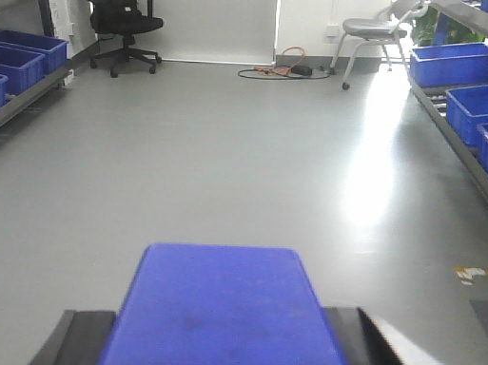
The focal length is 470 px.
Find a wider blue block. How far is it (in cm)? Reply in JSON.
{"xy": [222, 363], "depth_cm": 7.9}
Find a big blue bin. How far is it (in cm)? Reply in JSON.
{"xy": [23, 67], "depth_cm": 272.3}
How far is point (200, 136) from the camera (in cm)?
276.0
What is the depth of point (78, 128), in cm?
288.2
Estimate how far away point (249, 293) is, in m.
0.100
